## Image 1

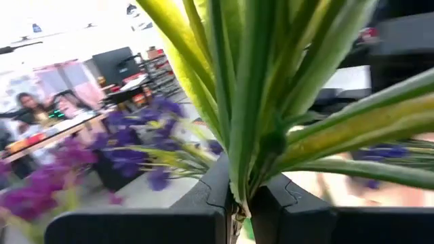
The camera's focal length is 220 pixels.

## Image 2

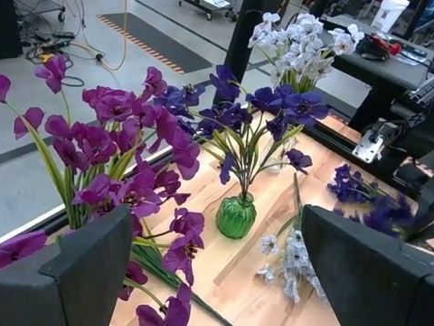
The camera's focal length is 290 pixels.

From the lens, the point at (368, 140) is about 0.86 meters away.
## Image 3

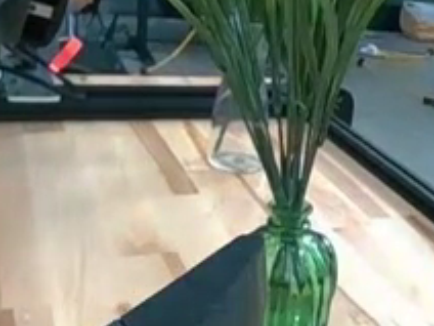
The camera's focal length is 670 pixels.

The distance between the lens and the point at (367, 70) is 4.58 meters.
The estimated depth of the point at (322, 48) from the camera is 0.30 meters.
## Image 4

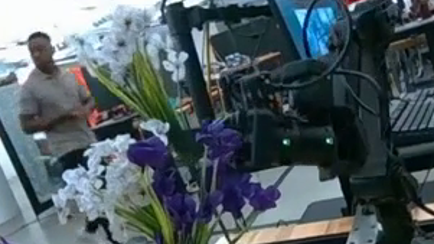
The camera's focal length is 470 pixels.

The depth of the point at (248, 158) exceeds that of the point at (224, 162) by 0.12 meters.
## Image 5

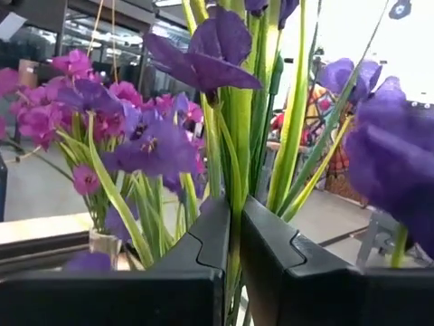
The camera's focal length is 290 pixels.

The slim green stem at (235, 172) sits 0.10 meters from the camera.
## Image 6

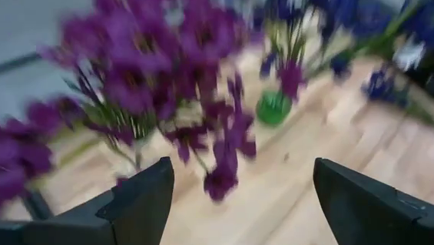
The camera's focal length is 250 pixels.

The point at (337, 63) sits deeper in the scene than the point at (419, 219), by 0.23 meters.
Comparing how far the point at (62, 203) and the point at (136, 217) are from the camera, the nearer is the point at (136, 217).
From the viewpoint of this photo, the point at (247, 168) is 0.46 meters away.
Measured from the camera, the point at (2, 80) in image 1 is 2.59 meters away.
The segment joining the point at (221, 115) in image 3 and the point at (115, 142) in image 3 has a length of 0.11 meters.
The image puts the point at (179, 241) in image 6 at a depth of 0.38 meters.
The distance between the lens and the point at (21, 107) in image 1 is 2.65 meters.
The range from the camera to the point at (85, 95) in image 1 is 3.01 meters.
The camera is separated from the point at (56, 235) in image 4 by 4.81 meters.
